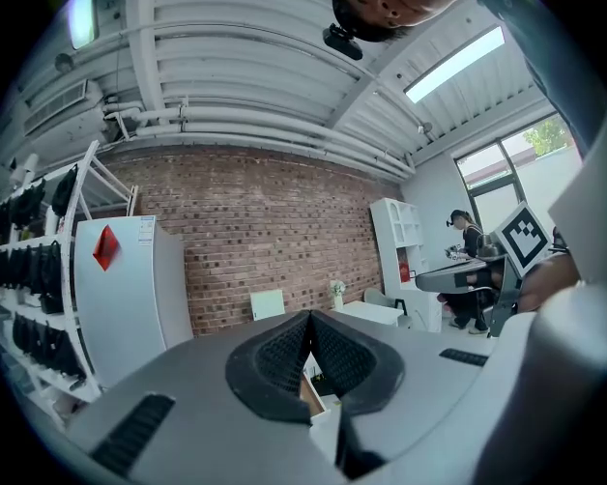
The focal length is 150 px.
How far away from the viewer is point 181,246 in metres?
0.877

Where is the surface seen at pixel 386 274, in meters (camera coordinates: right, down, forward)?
(1.044, 0.412, 1.688)

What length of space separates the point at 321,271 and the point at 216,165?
1.452m

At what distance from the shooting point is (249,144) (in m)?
1.329

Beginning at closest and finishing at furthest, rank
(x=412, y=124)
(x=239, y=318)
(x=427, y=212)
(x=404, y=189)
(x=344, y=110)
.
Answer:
(x=239, y=318), (x=344, y=110), (x=412, y=124), (x=427, y=212), (x=404, y=189)

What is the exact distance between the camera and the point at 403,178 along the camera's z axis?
7.565 feet

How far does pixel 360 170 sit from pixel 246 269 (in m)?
2.093

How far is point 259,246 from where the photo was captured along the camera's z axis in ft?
4.068

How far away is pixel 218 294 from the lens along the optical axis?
1036 millimetres

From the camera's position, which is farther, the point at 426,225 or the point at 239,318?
the point at 426,225

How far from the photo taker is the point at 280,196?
1408 millimetres

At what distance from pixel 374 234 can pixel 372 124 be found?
5.004 ft

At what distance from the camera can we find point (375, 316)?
1.017m

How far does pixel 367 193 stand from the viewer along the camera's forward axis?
2006 millimetres

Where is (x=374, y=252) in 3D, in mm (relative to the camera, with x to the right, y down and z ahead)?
(944, 136, 1833)

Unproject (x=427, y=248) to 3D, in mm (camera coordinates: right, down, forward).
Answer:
(2244, 116, 2178)

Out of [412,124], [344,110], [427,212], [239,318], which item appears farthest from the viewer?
[427,212]

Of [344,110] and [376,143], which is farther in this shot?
[376,143]

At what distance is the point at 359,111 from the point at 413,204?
195.7cm

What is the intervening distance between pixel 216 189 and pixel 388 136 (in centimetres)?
243.7

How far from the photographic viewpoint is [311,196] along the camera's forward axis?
1.564 metres

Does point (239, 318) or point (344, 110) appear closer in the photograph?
point (239, 318)

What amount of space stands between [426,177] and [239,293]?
3.353m
